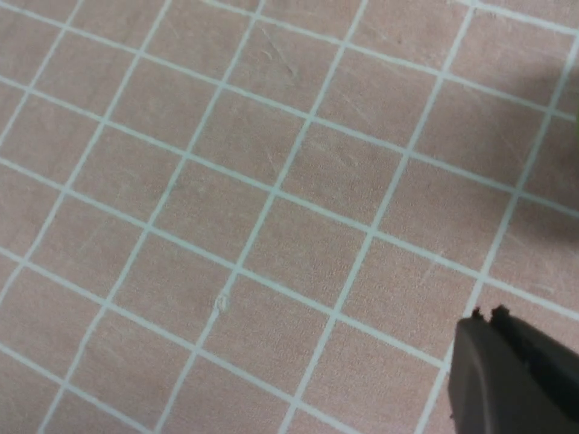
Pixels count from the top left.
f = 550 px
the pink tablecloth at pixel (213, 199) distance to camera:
0.263 m
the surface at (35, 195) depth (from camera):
0.280 m
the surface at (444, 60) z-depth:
0.262 m
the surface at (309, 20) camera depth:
0.278 m
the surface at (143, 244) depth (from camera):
0.264 m
